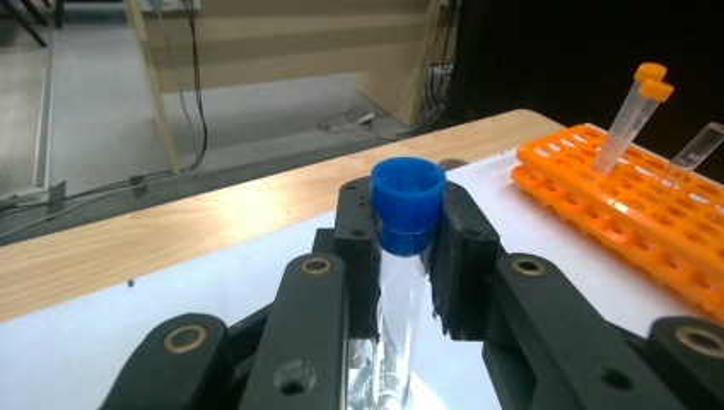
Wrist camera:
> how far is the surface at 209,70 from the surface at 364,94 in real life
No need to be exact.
3 ft
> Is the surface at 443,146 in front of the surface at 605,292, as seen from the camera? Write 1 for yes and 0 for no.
0
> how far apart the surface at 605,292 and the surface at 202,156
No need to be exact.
5 ft
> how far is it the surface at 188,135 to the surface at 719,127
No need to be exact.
5 ft
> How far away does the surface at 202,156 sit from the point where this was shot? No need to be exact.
5 ft
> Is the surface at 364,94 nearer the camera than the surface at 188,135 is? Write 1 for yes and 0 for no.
0
